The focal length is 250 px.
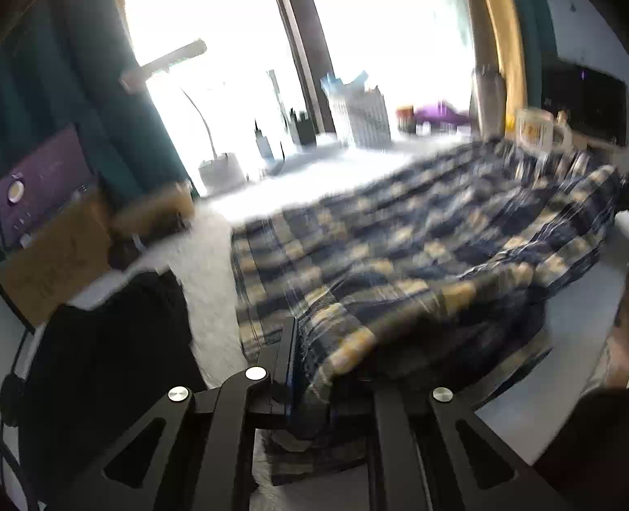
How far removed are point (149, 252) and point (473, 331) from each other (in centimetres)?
41.3

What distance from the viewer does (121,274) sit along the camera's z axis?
0.303 m

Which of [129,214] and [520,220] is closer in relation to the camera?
[520,220]

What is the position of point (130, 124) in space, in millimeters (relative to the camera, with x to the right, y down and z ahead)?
(-340, -246, 325)

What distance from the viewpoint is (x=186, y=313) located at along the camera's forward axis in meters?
0.211

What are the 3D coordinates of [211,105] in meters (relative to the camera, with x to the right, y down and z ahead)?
(-0.232, -0.345, 0.465)

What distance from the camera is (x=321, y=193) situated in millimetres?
360

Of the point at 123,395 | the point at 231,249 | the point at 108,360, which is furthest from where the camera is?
the point at 231,249

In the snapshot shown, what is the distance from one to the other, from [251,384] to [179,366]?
12.3 centimetres

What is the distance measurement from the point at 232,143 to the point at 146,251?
331 mm

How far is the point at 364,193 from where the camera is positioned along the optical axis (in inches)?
12.03

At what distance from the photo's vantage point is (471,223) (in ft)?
0.686

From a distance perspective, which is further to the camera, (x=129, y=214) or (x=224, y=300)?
(x=129, y=214)

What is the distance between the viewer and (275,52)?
454mm

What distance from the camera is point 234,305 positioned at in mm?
214

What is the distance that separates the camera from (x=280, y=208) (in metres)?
0.347

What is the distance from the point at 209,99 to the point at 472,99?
60.0 cm

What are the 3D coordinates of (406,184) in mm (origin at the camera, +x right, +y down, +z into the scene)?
(117, -91, 296)

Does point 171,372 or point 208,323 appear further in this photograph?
point 208,323

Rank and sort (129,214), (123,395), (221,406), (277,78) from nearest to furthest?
1. (221,406)
2. (123,395)
3. (129,214)
4. (277,78)

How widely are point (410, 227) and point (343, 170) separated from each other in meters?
0.218

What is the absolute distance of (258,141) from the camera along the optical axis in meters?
0.473

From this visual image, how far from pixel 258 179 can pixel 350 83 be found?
269mm
